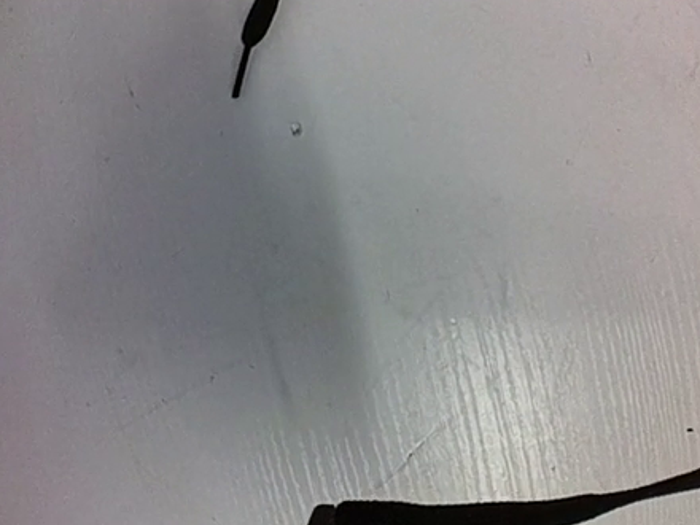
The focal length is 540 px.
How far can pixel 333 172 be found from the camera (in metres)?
0.178

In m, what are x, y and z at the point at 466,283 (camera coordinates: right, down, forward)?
(0.039, 0.007, 0.178)

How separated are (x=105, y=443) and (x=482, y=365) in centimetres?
14.1

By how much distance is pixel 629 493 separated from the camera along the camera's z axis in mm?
181

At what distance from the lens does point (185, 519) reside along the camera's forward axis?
183mm

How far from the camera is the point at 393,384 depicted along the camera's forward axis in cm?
18.0

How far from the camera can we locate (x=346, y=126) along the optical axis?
0.581ft

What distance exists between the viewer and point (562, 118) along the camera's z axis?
0.176m

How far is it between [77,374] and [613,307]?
197 millimetres

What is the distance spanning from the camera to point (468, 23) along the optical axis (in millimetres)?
175

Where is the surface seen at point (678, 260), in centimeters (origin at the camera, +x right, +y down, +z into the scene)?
(12.2, 0.0, 17.7)

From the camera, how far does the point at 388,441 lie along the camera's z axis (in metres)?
0.181

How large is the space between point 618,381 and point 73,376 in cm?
20.1

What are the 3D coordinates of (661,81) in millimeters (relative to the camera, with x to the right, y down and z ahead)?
(118, -68, 175)

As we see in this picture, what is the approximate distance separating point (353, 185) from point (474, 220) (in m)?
0.042

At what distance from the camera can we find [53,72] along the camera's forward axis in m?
0.178

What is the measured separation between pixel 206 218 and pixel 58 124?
7.1 cm

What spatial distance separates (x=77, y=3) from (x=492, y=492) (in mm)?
243
